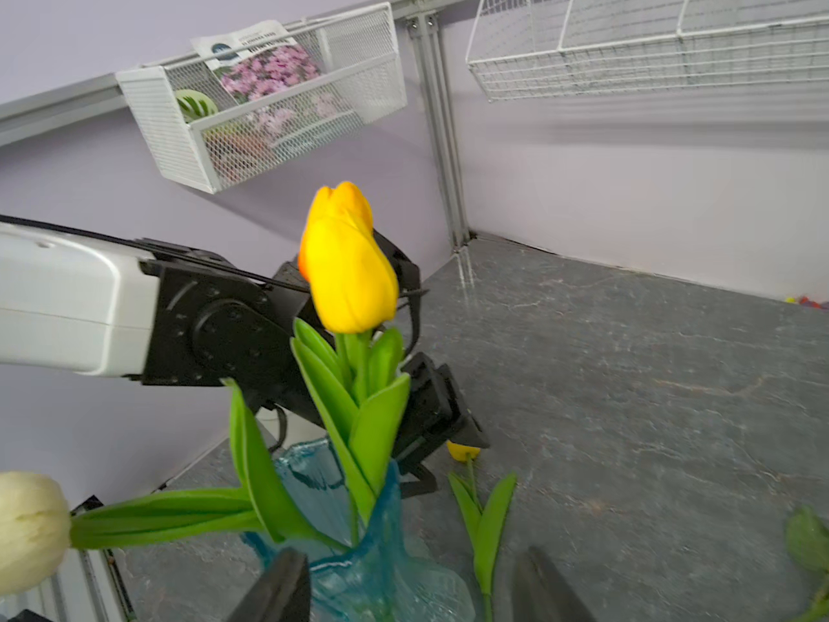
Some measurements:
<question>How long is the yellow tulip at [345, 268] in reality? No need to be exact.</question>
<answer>Approximately 0.06 m</answer>
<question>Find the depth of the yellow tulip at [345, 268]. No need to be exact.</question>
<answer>Approximately 0.16 m</answer>
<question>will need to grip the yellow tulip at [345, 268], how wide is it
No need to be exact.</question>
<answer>Approximately 0.03 m</answer>
